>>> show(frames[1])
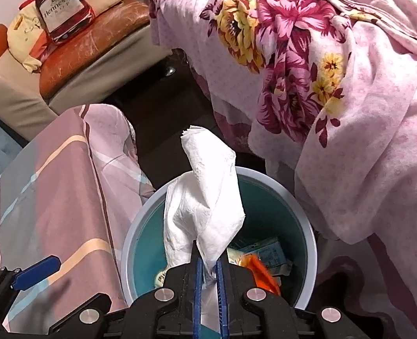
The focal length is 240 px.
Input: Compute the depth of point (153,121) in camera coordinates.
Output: 113.1 cm.
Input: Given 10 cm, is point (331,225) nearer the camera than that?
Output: Nope.
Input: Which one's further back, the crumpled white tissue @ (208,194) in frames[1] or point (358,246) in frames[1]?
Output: Point (358,246) in frames[1].
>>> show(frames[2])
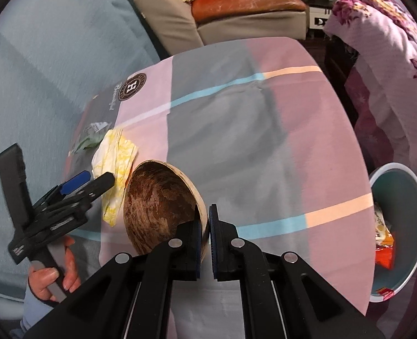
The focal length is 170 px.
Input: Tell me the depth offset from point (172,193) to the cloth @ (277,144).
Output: 2.9 cm.
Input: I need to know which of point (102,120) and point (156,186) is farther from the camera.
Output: Point (102,120).
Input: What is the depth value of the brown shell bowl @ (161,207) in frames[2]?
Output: 15.9 cm.
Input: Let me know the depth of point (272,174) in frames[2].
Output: 17.4 cm.
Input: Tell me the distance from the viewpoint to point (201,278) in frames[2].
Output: 16.0 cm.
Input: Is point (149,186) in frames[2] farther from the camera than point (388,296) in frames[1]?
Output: Nope.
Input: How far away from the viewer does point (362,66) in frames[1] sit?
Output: 16.0 cm.
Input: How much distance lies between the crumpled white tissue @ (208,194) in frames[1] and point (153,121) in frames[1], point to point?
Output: 108.2 cm.
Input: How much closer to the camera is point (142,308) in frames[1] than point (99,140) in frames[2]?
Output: 20.7 cm.
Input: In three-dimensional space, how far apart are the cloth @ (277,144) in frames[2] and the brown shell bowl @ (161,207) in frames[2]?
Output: 14.3 cm.
